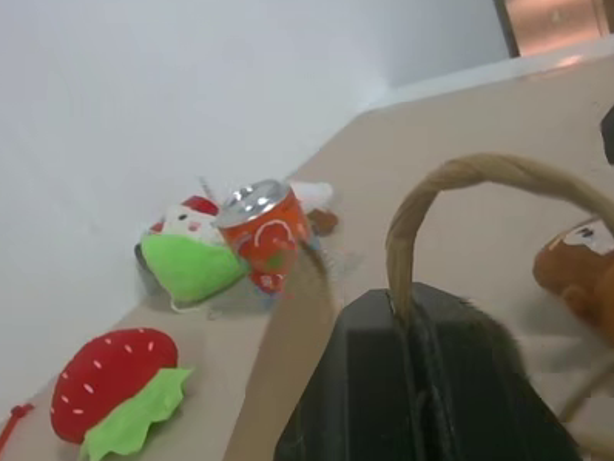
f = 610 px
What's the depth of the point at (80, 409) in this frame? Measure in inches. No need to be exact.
16
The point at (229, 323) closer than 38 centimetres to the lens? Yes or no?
No
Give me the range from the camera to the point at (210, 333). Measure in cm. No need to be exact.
50
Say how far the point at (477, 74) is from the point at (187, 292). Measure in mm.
517
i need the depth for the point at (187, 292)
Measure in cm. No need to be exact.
54
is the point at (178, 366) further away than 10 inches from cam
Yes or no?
Yes
